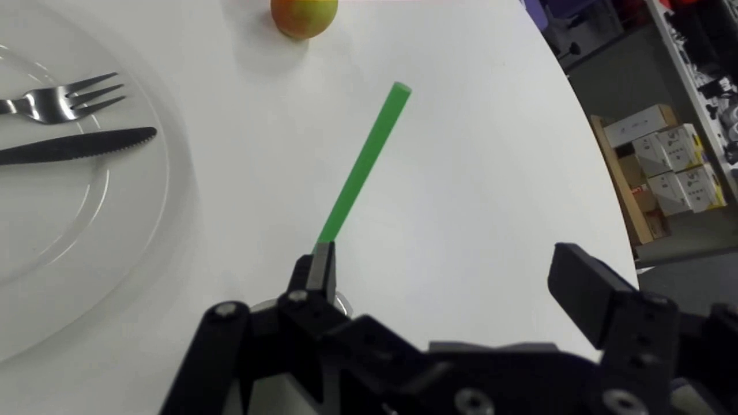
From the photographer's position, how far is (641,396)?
71 mm

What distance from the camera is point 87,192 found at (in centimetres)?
26.8

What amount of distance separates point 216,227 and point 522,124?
1.823ft

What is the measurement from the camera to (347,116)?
448 millimetres

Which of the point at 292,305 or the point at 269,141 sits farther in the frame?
the point at 269,141

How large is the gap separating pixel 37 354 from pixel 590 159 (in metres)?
0.872

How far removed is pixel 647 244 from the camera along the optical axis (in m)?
2.040

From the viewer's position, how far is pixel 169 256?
297mm

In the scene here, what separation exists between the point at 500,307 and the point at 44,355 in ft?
1.466

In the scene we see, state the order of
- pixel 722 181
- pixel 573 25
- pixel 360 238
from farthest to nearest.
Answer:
pixel 573 25 → pixel 722 181 → pixel 360 238

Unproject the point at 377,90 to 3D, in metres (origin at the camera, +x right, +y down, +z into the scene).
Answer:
(0.018, -0.145, 0.492)

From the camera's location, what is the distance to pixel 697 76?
1794 millimetres

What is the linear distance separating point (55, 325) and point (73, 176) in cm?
9.9

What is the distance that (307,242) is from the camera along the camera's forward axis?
368mm

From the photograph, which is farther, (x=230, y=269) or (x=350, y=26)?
(x=350, y=26)

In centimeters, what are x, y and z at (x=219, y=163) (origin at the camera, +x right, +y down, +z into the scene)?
(-12.5, -3.7, 34.3)

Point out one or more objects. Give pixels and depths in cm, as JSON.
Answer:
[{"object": "straw", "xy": [366, 163], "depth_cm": 17.1}]

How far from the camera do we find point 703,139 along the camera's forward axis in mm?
1723
